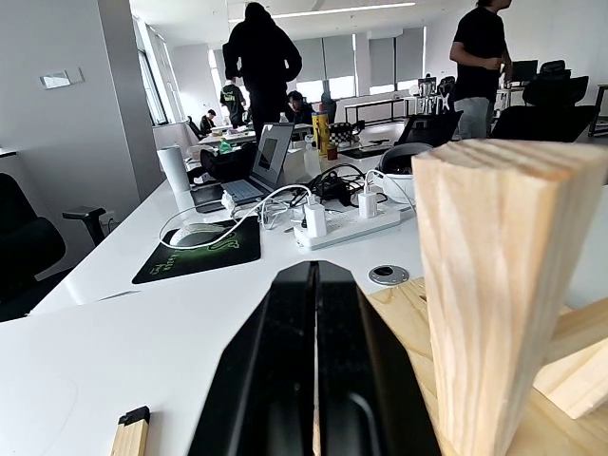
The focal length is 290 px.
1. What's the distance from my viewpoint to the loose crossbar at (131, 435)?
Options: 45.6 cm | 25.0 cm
25.0 cm
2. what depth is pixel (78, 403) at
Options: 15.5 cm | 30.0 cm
30.0 cm
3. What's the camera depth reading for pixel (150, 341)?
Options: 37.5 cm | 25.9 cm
37.5 cm
